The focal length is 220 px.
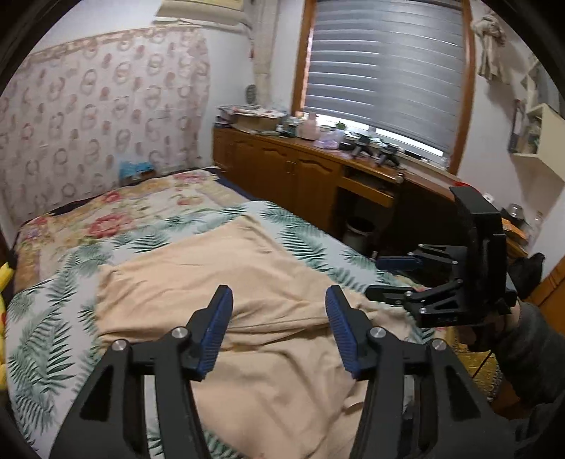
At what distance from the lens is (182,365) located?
61 millimetres

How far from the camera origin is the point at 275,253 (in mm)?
387

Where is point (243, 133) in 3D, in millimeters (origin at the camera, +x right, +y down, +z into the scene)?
(-329, -890, 1759)

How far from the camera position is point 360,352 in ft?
0.23

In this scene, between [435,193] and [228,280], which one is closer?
[228,280]

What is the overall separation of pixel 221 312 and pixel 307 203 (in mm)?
1509

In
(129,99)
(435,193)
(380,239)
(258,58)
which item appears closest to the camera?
(435,193)

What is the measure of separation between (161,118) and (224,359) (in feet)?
6.84

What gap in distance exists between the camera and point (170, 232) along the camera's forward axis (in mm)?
409

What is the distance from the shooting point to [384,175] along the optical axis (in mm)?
1130

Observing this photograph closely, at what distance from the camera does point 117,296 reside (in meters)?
0.25

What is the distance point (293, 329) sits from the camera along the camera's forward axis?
26.3cm

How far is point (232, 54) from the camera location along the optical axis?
167.5 cm

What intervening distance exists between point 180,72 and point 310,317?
220.4 cm

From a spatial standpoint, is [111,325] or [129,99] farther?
[129,99]

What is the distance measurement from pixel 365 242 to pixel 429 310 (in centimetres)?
134.6

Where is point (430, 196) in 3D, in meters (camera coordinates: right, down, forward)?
(0.598, -0.151, 0.706)
